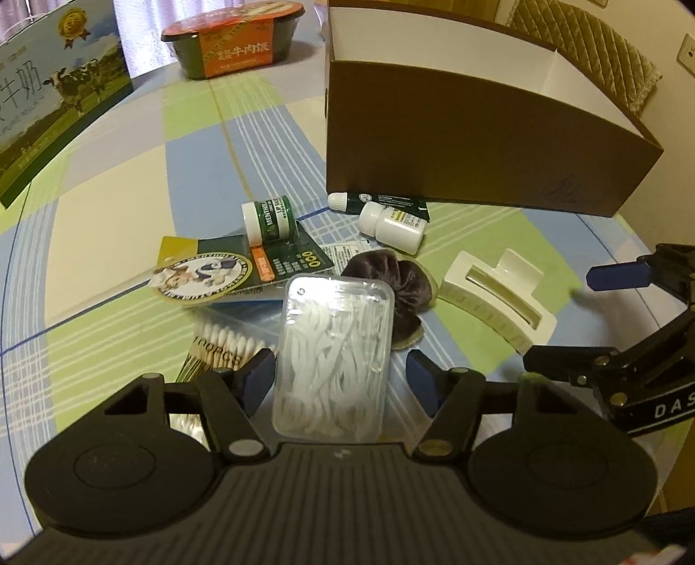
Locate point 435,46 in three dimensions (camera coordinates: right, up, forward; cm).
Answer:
(12.4, 30.3, 33.6)

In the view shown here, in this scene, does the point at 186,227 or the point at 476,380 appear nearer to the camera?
the point at 476,380

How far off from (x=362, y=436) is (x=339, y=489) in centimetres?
11.2

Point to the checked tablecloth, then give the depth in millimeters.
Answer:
(130, 183), 264 millimeters

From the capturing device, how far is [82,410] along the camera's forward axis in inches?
6.19

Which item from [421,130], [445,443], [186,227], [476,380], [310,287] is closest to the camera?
[445,443]

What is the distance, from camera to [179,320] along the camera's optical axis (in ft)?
0.658

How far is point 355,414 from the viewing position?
0.153 meters

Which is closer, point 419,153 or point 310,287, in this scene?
point 310,287

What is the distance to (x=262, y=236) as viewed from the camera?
0.685 feet

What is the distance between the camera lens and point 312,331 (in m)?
0.157

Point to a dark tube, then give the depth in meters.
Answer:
(382, 201), 0.251 meters

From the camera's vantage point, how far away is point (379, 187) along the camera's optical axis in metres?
0.253

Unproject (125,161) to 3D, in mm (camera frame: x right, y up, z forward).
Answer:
(-238, 127, 281)

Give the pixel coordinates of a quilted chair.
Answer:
[586,52]

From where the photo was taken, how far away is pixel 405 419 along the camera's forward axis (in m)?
0.176

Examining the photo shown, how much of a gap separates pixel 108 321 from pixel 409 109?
0.853 feet

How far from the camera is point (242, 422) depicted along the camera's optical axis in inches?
2.74

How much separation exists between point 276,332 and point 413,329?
85 millimetres

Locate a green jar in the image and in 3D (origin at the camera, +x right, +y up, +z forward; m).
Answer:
(269, 217), at (-0.047, 0.039, 0.206)

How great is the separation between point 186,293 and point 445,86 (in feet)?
0.652

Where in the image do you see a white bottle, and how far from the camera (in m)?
[393, 226], 0.222 m

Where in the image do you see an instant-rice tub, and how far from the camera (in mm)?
[234, 39], 327 mm
